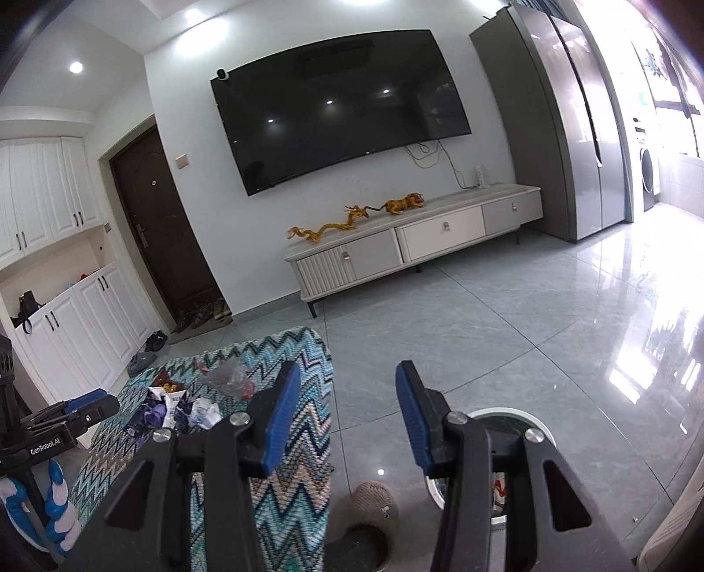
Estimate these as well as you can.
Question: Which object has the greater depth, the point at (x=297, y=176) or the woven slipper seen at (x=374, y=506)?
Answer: The point at (x=297, y=176).

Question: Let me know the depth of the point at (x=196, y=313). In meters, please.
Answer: 2.213 m.

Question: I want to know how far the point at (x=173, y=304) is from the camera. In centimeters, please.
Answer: 243.2 cm.

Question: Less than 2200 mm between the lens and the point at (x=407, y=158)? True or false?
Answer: True.

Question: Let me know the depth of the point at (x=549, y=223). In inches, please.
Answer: 60.3 in.

